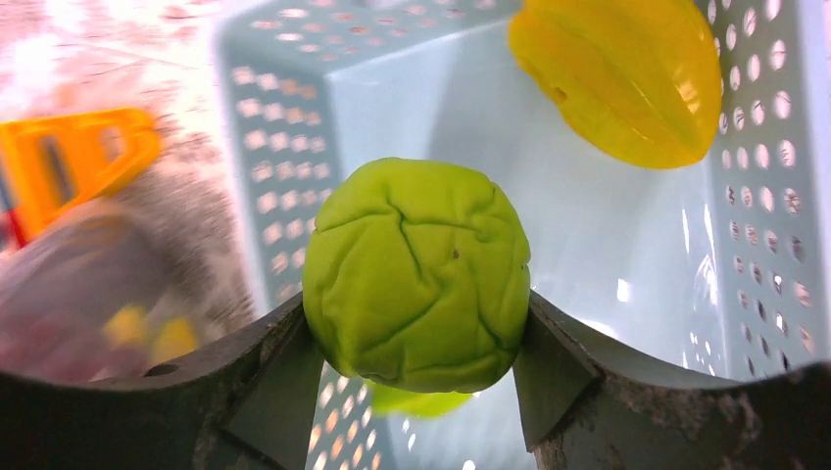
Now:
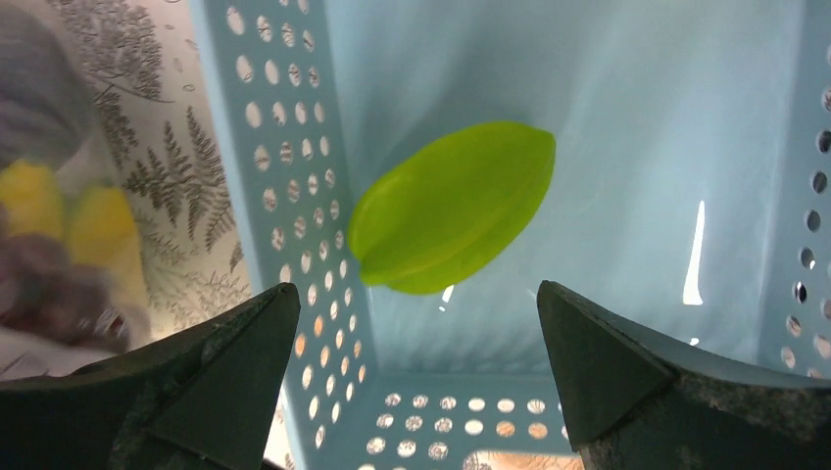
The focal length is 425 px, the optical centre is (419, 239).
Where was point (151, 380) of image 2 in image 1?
on the gripper
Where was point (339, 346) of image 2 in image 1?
[357, 462]
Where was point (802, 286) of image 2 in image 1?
hidden
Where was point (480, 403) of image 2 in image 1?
out of view
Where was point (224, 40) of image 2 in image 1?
[264, 248]
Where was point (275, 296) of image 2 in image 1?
on the gripper
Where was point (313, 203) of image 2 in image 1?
hidden
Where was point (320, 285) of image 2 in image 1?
[339, 412]
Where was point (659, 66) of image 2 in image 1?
[602, 229]
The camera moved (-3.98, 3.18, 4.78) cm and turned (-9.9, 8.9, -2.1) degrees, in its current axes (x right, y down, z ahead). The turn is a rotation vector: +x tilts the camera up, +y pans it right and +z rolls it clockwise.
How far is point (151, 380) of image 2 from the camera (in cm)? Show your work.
Same point in image 1: it moves with the camera, so can't triangulate
Depth ≈ 7.0 cm
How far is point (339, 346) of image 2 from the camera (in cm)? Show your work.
Same point in image 1: (357, 462)
Lens distortion: small
Corrected for the turn = (357, 462) rotated by (9.9, -8.9, 2.1) degrees = (288, 378)
Parallax in x = 288 - 339 = -51 px
Pixels from centre = 288 - 419 = -131 px
Depth = (focal length · move right - pixels from centre · move ahead) / parallax = (425 · (-3.98) - (-131) · 4.78) / (-51) = (-1691.5 - (-626.18)) / (-51) = -1065.32 / (-51) = 20.9 cm
